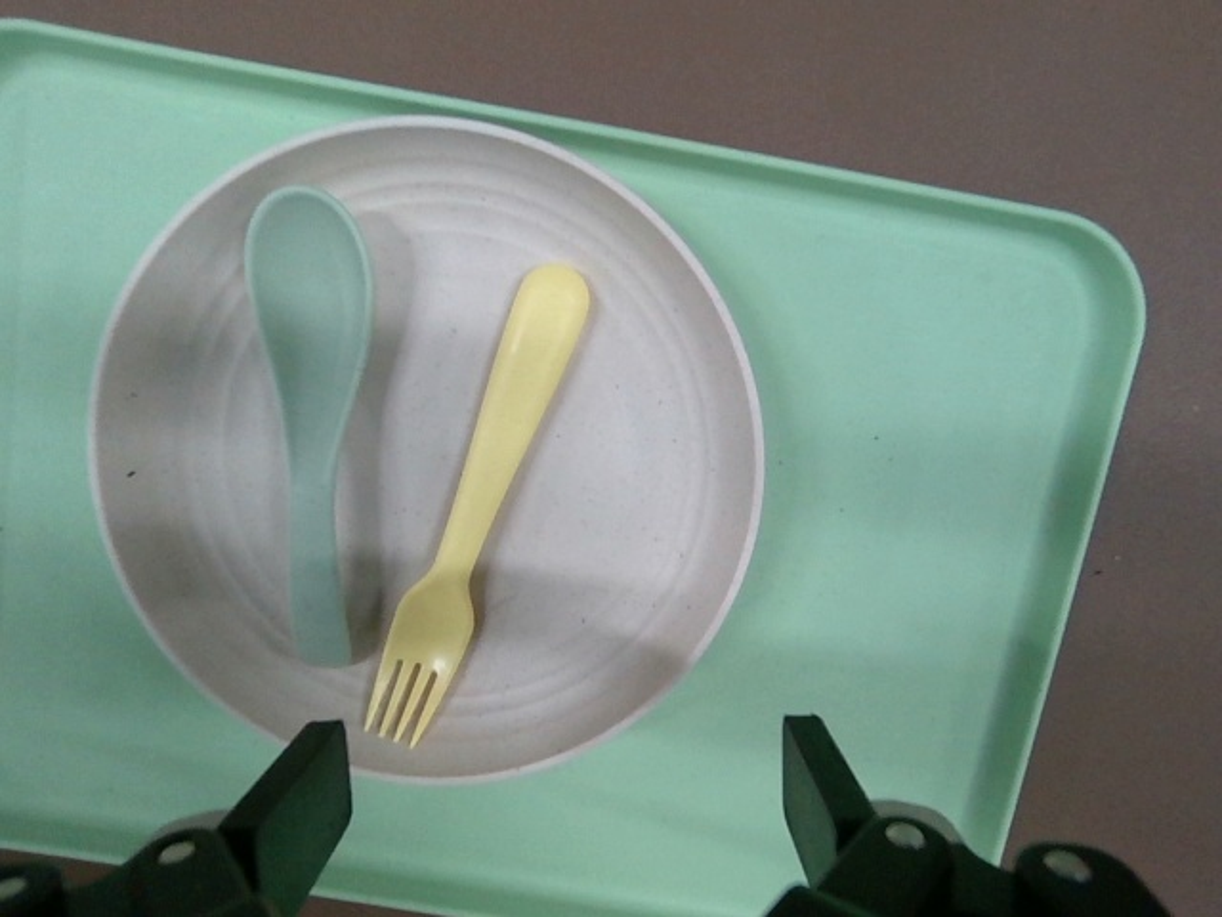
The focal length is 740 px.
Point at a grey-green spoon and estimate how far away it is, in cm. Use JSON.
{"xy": [308, 258], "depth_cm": 21.2}
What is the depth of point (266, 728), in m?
0.23
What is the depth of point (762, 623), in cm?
25.0
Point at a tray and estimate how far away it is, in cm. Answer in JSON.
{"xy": [944, 339], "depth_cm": 23.8}
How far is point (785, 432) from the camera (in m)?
0.24
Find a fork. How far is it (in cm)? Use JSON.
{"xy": [434, 616], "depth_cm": 23.8}
